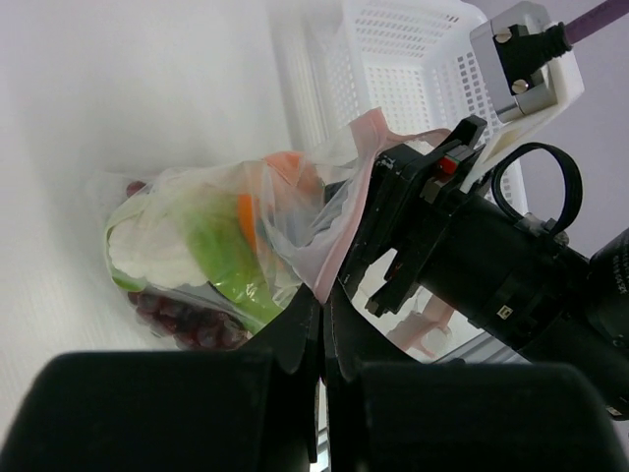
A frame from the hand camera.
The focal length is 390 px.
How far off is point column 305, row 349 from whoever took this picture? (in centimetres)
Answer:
8.1 centimetres.
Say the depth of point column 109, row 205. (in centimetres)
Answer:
35.6 centimetres.
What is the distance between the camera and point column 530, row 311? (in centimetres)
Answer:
16.9 centimetres.
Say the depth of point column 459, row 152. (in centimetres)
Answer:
17.7 centimetres.
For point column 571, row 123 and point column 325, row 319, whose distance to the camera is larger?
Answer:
Point column 571, row 123.
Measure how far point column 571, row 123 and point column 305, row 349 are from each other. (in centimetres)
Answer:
65.7 centimetres.
